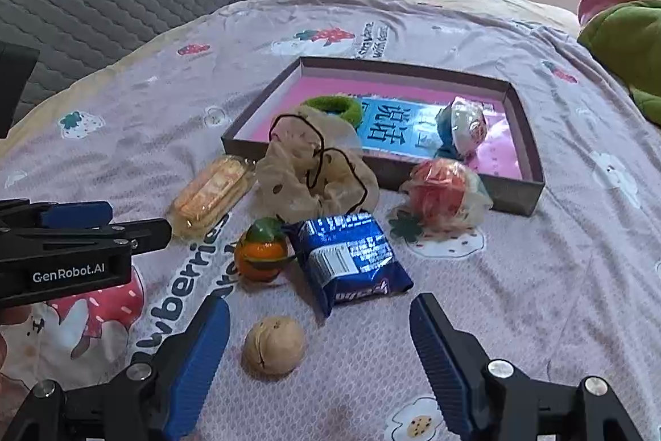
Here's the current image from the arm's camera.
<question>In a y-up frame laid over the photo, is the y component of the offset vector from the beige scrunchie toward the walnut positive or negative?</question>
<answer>negative</answer>
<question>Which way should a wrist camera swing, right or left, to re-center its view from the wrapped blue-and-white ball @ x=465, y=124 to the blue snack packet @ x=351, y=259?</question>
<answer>left</answer>
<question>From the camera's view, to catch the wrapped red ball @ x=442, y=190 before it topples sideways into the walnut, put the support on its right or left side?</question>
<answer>left</answer>
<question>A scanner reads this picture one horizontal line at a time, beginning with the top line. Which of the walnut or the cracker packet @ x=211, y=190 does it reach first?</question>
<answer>the cracker packet</answer>
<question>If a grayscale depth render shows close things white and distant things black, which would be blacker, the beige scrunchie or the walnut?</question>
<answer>the beige scrunchie</answer>
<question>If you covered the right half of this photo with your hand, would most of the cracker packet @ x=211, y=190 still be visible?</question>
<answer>yes</answer>
